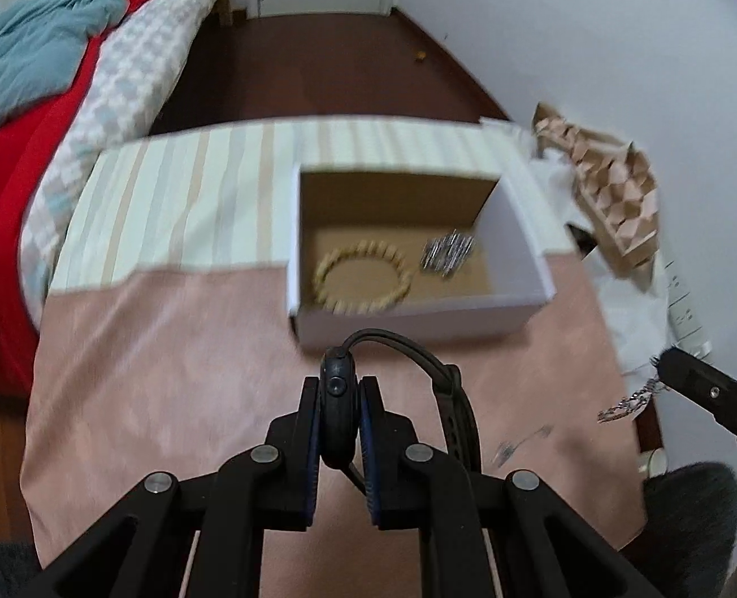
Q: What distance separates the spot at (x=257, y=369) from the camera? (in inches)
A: 9.6
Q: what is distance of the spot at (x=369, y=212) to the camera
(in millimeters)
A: 303
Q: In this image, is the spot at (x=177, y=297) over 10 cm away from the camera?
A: yes
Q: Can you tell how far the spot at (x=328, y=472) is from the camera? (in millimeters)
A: 220
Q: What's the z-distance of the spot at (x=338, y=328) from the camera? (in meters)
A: 0.224
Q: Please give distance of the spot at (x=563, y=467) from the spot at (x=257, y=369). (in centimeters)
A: 27.1
